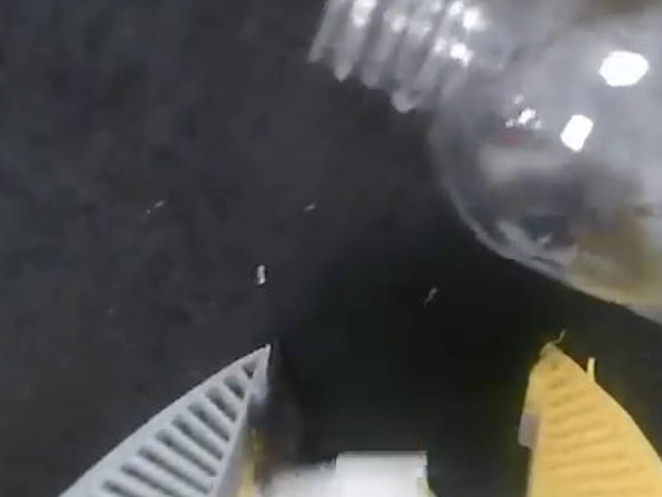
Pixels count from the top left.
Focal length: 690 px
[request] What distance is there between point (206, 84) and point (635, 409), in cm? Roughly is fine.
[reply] 10
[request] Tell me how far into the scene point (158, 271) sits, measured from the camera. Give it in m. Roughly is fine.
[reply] 0.13
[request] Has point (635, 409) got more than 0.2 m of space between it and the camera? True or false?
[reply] false
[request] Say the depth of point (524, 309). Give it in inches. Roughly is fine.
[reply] 5
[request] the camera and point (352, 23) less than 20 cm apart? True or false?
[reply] true
